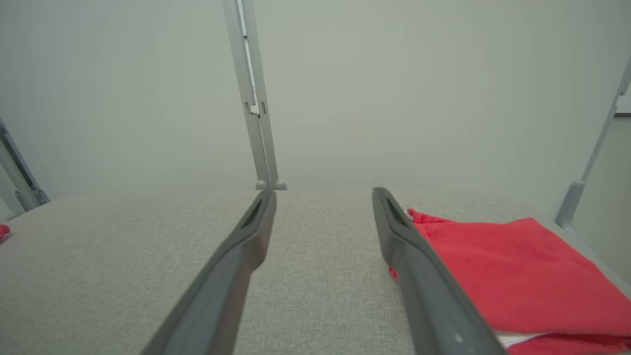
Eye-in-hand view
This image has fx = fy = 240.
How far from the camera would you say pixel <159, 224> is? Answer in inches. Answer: 16.2
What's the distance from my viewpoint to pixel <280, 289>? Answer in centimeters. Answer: 27.6
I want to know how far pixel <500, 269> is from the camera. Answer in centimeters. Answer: 24.9
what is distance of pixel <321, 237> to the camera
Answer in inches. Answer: 13.9
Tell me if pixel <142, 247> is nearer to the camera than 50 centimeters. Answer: yes
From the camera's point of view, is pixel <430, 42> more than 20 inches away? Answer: yes
